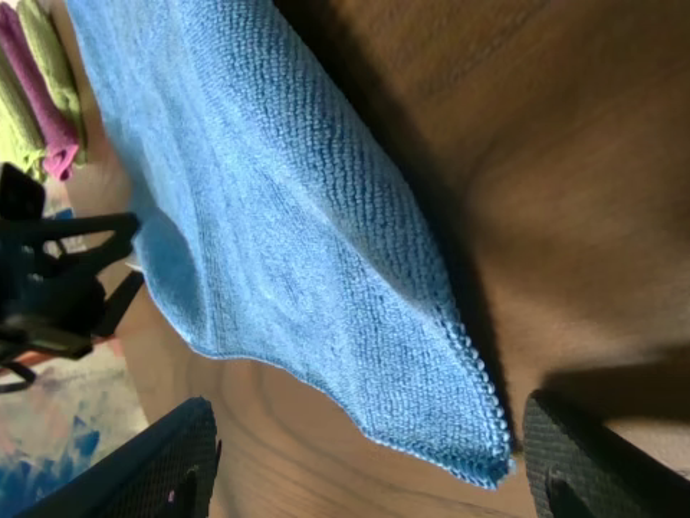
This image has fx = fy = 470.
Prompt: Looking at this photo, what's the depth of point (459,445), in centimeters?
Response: Close to 11.0 cm.

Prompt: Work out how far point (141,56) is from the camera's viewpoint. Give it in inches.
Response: Point (141,56) sits about 8.5 in away.

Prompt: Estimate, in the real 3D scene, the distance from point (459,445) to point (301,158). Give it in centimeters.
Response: Around 7.8 cm, point to point.

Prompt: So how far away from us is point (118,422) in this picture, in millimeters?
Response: It's about 1088 mm away.

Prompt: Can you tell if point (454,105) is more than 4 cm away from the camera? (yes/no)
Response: Yes

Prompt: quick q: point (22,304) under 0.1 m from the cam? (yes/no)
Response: No

